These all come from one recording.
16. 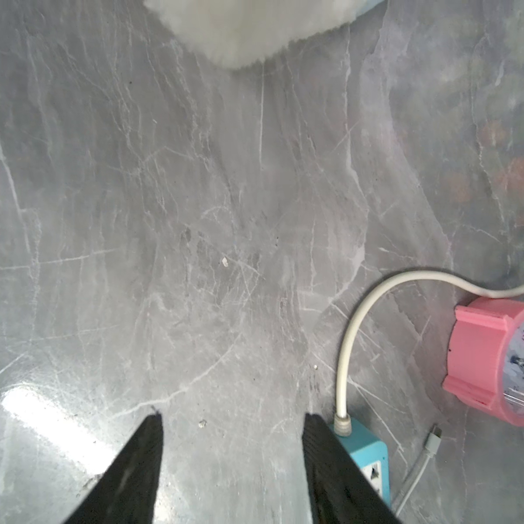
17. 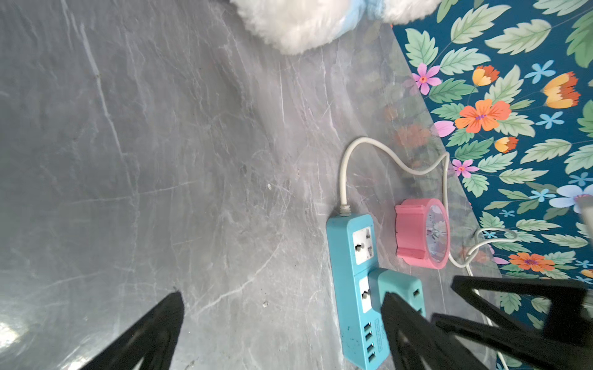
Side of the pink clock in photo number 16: right.
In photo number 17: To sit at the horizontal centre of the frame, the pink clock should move left.
